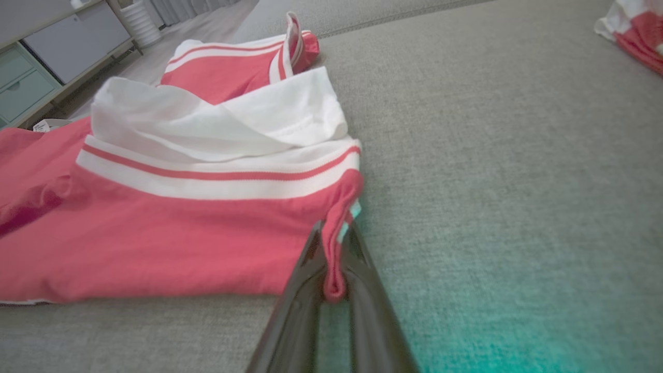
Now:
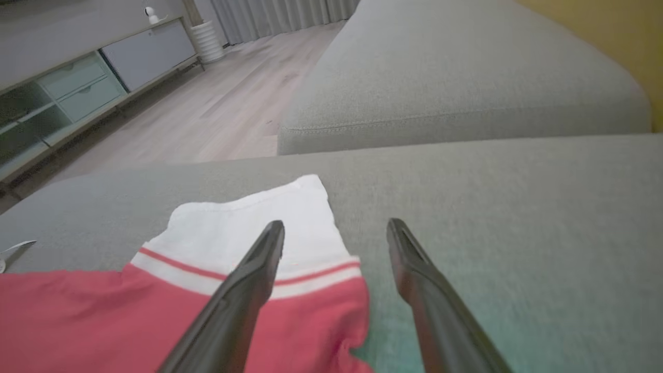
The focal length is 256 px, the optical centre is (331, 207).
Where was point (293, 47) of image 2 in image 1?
[234, 19]
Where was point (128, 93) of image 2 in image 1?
[63, 86]
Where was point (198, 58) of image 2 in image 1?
[133, 42]
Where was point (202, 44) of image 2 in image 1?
[135, 27]
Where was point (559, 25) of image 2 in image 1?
out of view
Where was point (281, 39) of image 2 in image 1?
[220, 13]
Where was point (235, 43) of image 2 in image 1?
[172, 24]
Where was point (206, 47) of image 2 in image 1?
[140, 29]
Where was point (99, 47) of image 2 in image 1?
[20, 38]
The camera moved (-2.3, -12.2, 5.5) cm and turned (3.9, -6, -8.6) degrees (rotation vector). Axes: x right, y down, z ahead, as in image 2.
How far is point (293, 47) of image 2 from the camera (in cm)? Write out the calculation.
In image 1: (234, 19)
Lens distortion: small
Without the rotation = (234, 19) rotated by (-3.9, 6, 8.6) degrees = (293, 40)
Parallax in y = 40 - 47 = -7 px, too small to triangulate
Depth by eye ≈ 240.3 cm
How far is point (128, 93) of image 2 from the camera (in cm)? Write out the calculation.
In image 1: (63, 86)
Lens distortion: too large to triangulate
Depth by eye ≈ 184.4 cm
